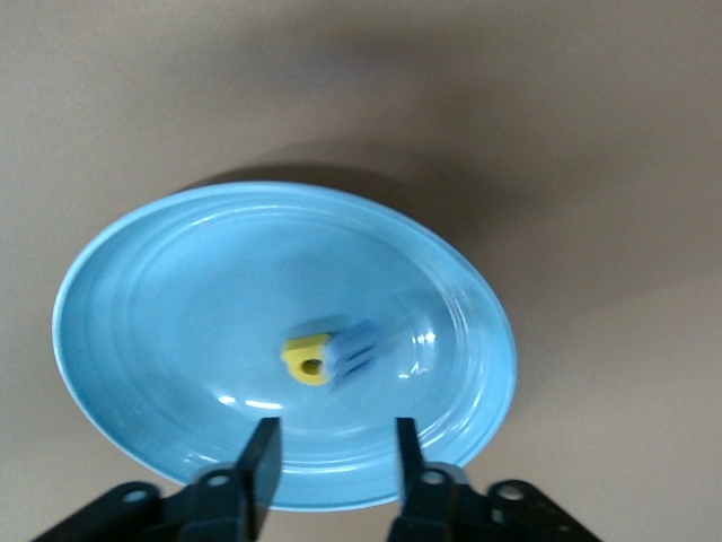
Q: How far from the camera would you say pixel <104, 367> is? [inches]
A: approximately 8 inches
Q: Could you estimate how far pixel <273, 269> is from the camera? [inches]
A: approximately 7 inches
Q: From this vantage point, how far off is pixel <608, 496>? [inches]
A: approximately 11 inches
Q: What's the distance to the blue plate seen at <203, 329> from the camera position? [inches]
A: approximately 8 inches
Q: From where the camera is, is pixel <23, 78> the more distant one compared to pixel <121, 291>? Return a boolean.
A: false
